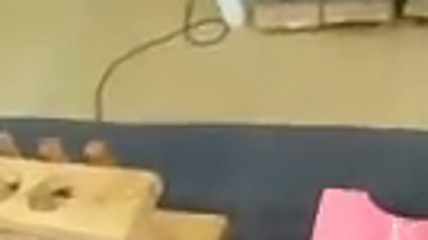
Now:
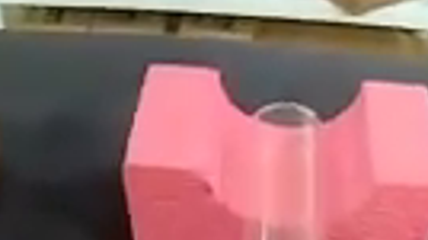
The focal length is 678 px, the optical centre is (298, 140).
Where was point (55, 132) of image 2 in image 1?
[270, 214]
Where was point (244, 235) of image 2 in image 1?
out of view
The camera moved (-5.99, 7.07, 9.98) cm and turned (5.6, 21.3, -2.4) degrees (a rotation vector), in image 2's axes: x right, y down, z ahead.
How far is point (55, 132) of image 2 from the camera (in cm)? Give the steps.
Same point in image 1: (270, 214)
Lens distortion: too large to triangulate
Depth ≈ 22.0 cm
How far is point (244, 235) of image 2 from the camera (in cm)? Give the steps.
Same point in image 1: out of view, so can't triangulate
Depth ≈ 16.9 cm
